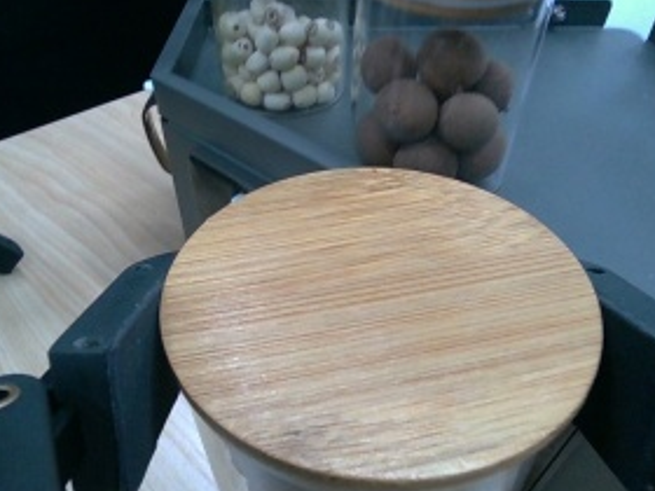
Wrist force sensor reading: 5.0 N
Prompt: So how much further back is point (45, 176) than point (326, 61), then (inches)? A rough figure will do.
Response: 6 inches.

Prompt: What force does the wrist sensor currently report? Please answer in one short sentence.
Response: The wrist force sensor reports 5.0 N.

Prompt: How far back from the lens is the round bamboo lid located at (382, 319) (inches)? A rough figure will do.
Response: 2 inches.

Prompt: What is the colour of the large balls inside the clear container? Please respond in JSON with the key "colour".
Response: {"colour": "brown"}

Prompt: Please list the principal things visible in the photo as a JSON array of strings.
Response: ["jar with a round wooden lid", "clear jar of brown balls", "clear jar of small cream-coloured pieces", "dark grey tray or platform", "light wooden surface", "dark gripper fingers"]

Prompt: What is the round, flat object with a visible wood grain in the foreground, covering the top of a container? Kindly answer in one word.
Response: Lid

